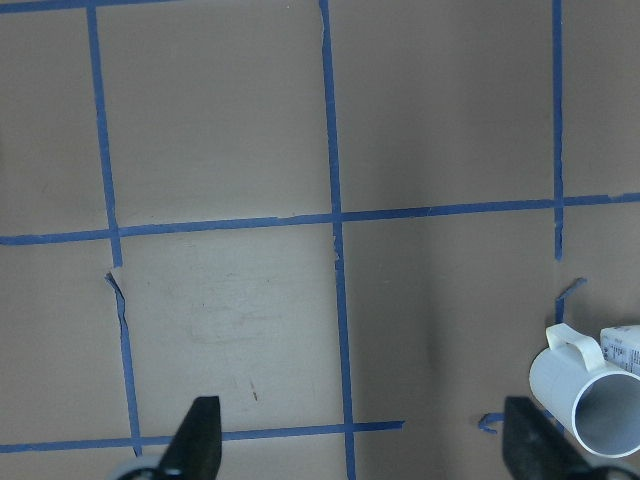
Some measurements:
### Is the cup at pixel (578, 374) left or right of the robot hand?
Looks like right.

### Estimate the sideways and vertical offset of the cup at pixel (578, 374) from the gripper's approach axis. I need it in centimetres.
It's 23.0cm right and 10.1cm down in the gripper's frame.

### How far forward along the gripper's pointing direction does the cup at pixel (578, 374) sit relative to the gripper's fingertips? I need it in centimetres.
27.4cm.

